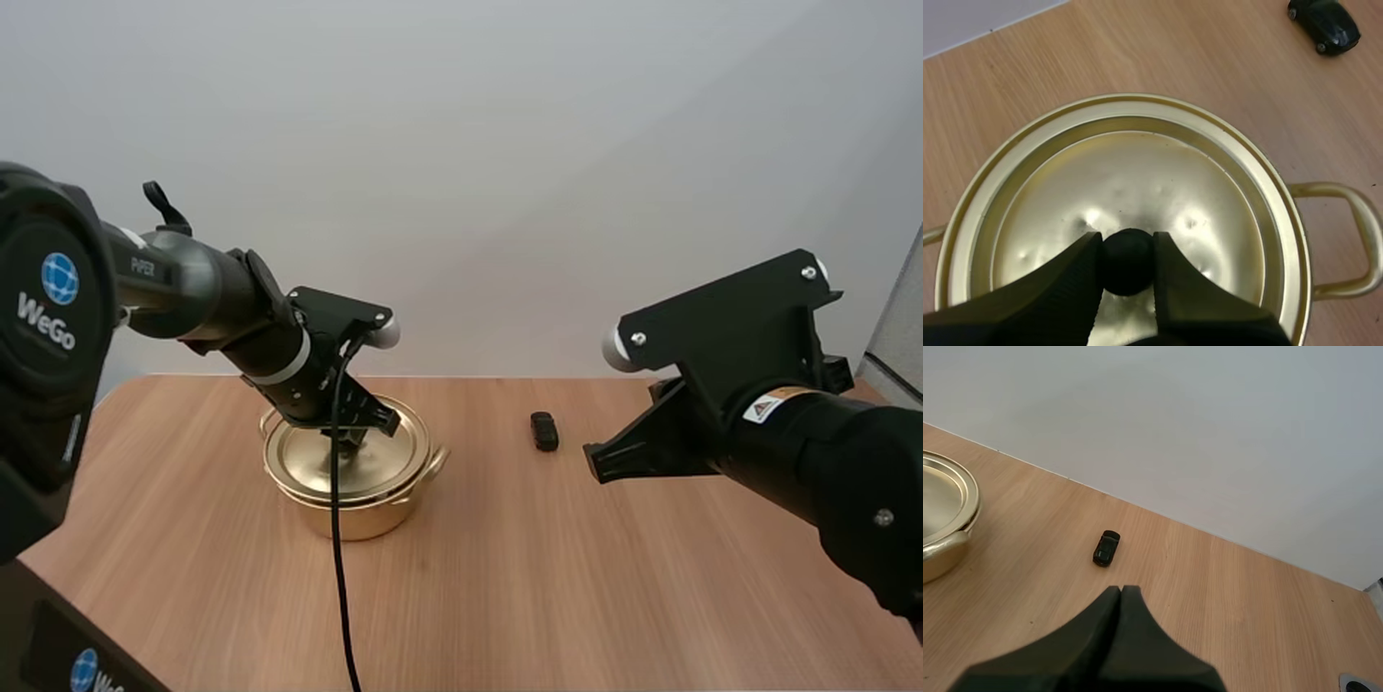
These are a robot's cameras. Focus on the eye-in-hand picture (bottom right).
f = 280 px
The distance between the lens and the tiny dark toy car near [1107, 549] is 40.2 centimetres.
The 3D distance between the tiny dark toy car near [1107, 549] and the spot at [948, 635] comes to 20.1 centimetres.
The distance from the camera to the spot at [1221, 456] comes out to 43.3 centimetres.
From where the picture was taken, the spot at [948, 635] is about 28.2 centimetres away.
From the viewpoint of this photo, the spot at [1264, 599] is 45.1 centimetres away.
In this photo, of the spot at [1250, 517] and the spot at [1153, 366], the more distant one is the spot at [1250, 517].
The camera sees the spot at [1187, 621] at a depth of 38.0 centimetres.
